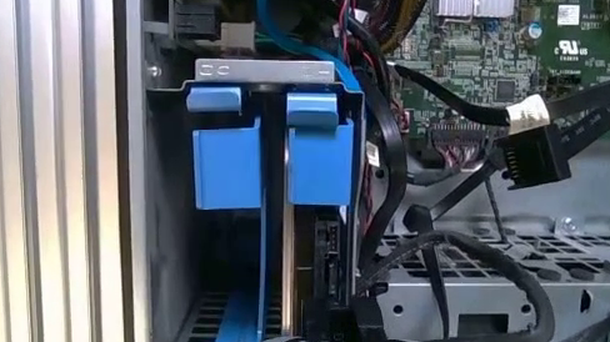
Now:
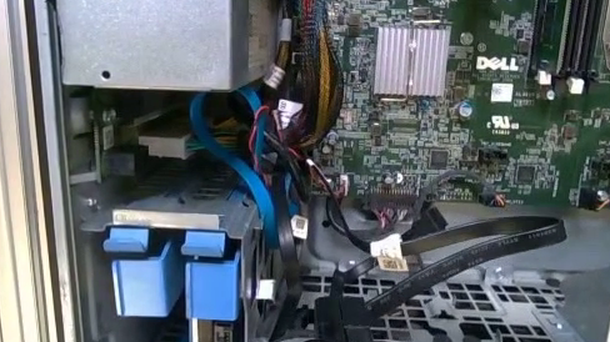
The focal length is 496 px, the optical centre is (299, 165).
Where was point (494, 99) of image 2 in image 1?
[561, 22]
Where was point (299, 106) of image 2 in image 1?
[366, 14]
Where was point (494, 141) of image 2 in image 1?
[562, 69]
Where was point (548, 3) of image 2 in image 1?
out of view
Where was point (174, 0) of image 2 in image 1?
out of view
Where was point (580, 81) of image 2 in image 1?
out of view
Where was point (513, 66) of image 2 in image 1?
out of view
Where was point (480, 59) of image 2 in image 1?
out of view
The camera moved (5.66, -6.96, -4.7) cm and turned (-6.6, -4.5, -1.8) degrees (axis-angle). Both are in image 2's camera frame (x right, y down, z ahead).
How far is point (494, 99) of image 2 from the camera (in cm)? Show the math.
Same point in image 1: (561, 22)
Lens distortion: small
Without the rotation = (561, 22) rotated by (6.6, 4.5, 1.8) degrees = (631, -41)
Shift in y = -41 - 99 = -140 px
Pixels from centre = -41 - 165 = -206 px
Depth = (focal length * move down - pixels from centre * move ahead) / shift = (496 * (-6.96) - (-206) * (-4.7)) / (-140) = (-3452.16 - 968.2) / (-140) = -4420.36 / (-140) = 31.6 cm
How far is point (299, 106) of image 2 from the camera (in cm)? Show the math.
Same point in image 1: (366, 14)
Lens distortion: small
Without the rotation = (366, 14) rotated by (6.6, 4.5, 1.8) degrees = (416, -51)
Shift in y = -51 - 106 = -157 px
Pixels from centre = -51 - 165 = -216 px
Depth = (focal length * move down - pixels from centre * move ahead) / shift = (496 * (-6.96) - (-216) * (-4.7)) / (-157) = (-3452.16 - 1015.2) / (-157) = -4467.36 / (-157) = 28.5 cm
